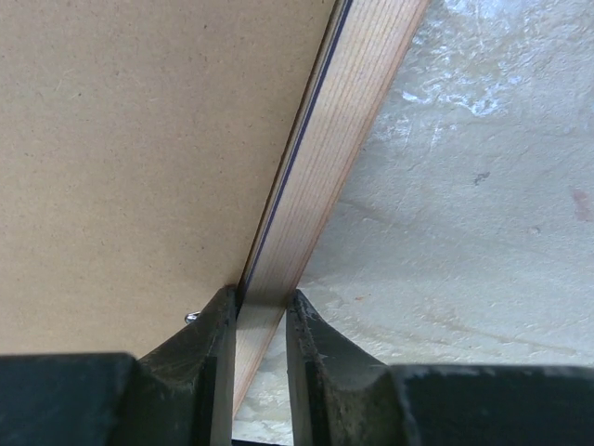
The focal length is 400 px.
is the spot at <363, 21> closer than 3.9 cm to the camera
No
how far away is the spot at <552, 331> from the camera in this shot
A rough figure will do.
17 cm
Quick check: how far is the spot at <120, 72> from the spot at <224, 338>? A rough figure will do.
8 cm
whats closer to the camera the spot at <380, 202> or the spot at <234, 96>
The spot at <234, 96>
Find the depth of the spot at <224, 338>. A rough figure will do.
9 cm
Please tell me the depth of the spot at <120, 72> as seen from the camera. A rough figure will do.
11 cm
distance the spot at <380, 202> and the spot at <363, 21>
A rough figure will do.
6 cm
